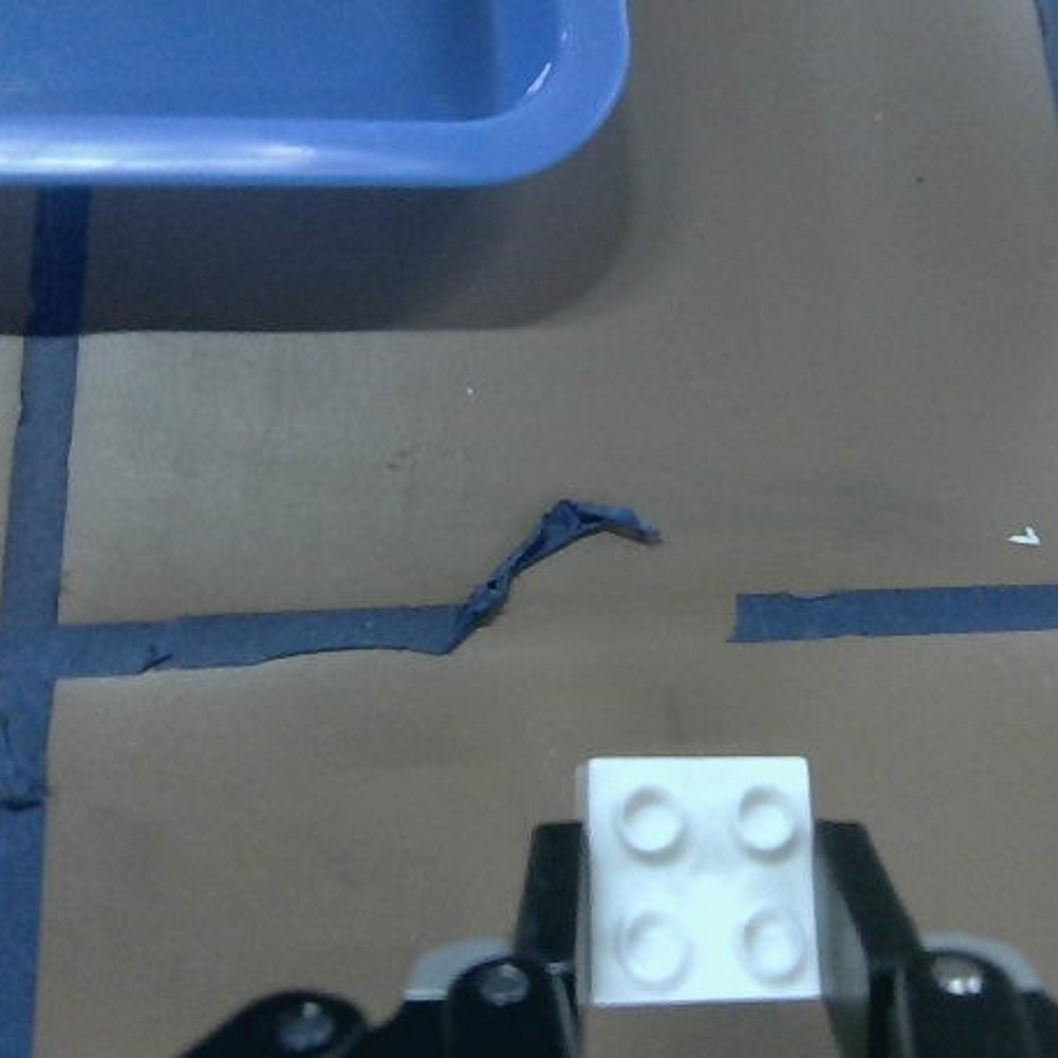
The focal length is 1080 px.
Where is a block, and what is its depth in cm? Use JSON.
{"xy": [699, 917], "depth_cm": 14.9}
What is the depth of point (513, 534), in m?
0.220
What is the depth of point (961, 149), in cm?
26.9
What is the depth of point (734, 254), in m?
0.248
